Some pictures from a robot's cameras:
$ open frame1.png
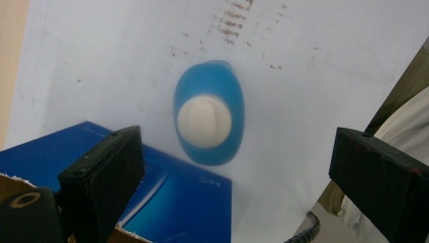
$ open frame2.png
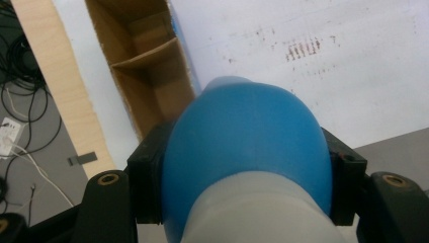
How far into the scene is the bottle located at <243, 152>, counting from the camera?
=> approximately 6.8 cm
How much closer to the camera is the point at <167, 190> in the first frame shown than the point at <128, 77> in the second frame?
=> 7.6 cm
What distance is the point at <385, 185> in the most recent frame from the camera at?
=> approximately 6.7 cm
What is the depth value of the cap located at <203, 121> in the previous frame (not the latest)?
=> approximately 12.4 cm
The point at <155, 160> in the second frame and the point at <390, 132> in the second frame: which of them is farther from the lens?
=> the point at <390, 132> in the second frame
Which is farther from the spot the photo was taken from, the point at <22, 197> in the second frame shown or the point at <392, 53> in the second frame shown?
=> the point at <22, 197> in the second frame shown
